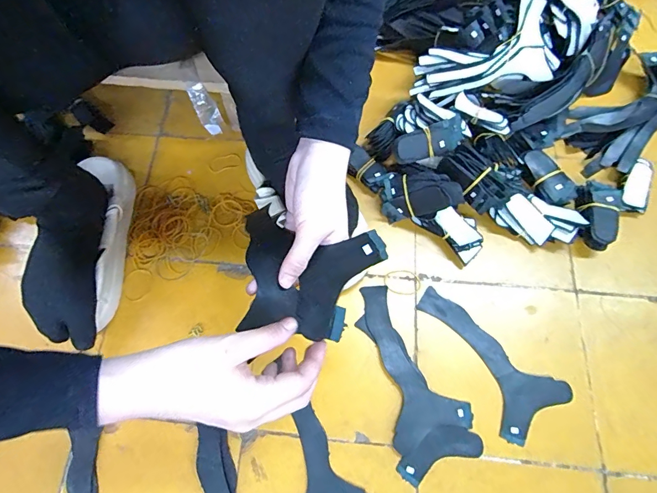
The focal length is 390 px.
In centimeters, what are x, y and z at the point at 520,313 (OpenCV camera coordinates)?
(23.8, 8.3, 50.9)

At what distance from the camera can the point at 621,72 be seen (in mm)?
621

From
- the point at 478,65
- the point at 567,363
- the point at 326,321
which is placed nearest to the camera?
the point at 326,321

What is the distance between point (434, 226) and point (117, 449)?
0.476 metres

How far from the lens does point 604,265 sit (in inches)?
20.73

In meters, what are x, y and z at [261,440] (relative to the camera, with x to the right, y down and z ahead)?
(-0.078, 0.223, 0.446)

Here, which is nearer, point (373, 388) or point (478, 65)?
point (373, 388)

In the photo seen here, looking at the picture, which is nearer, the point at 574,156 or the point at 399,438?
the point at 399,438

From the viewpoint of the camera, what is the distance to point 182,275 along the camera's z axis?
1.699ft

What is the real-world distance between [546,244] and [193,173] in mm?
497

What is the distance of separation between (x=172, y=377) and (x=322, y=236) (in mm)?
153

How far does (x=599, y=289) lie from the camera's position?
514 millimetres

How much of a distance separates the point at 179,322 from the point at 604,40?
2.238ft

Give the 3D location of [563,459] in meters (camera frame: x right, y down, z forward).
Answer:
(0.254, 0.232, 0.448)

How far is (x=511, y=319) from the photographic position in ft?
1.654

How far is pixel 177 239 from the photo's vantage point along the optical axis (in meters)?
0.530

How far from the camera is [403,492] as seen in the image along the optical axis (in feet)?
1.414

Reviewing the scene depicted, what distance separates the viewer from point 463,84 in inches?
21.58

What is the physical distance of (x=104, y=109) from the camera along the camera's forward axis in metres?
0.600

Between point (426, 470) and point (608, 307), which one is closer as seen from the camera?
point (426, 470)

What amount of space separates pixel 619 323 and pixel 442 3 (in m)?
0.500

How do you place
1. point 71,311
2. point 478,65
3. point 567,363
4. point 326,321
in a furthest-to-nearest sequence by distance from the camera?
point 478,65
point 567,363
point 71,311
point 326,321

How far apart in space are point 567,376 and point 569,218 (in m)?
0.196
